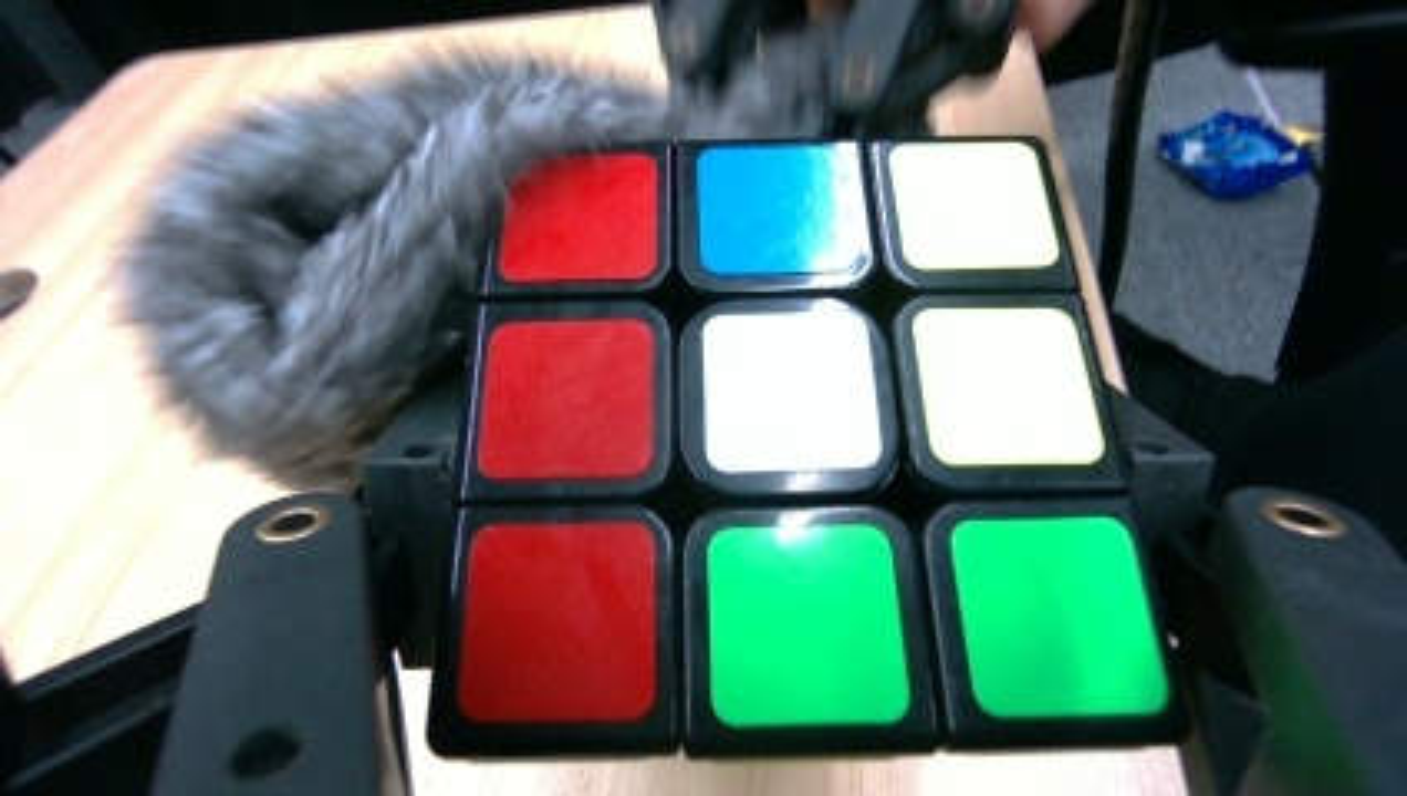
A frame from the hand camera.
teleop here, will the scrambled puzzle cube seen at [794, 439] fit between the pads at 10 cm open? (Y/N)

Y.

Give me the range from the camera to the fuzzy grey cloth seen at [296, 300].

Approximately 9.6 cm.

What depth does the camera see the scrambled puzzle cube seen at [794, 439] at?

Approximately 7.2 cm.

